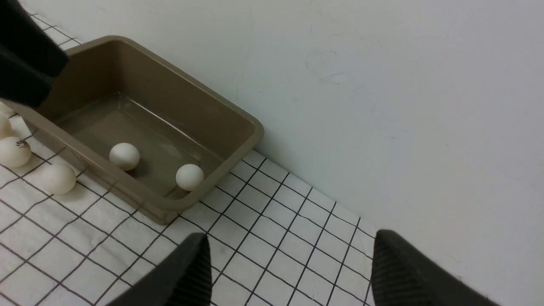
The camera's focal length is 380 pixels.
In terms of distance to the camera, between the surface at 389,94 and the surface at 345,220 the larger belongs to the surface at 345,220.
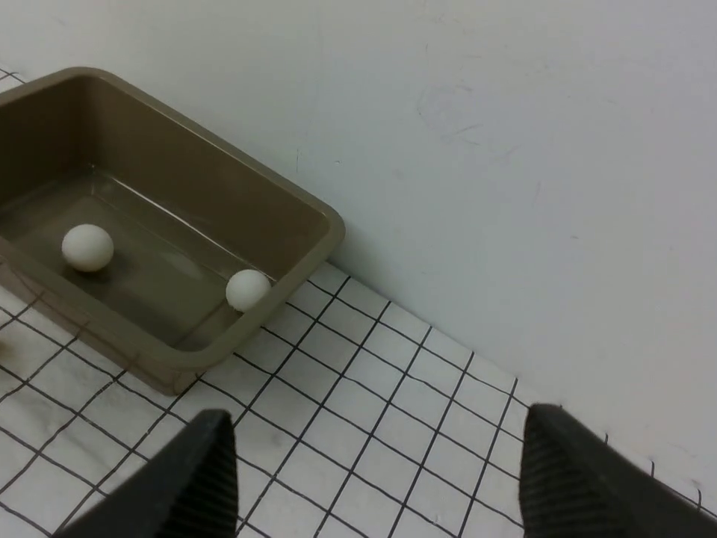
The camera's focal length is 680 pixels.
In terms of distance to the camera, between the surface at 219,240 and the surface at 156,323 the larger belongs to the surface at 219,240.
